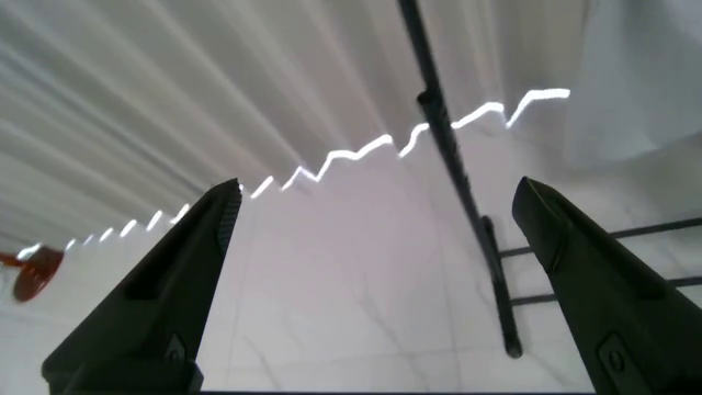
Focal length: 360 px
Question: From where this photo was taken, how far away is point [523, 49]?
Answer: 1092 millimeters

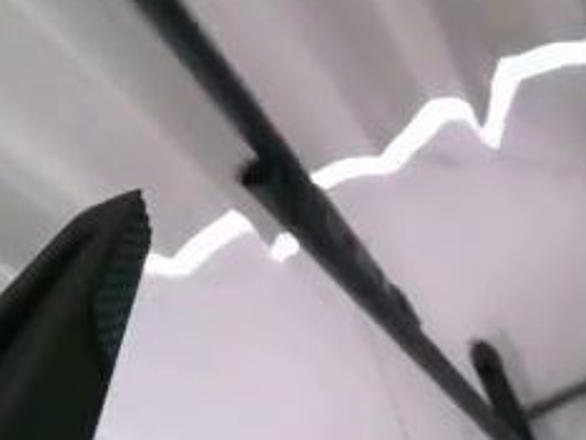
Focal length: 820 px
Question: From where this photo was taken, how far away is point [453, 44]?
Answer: 1288 millimeters

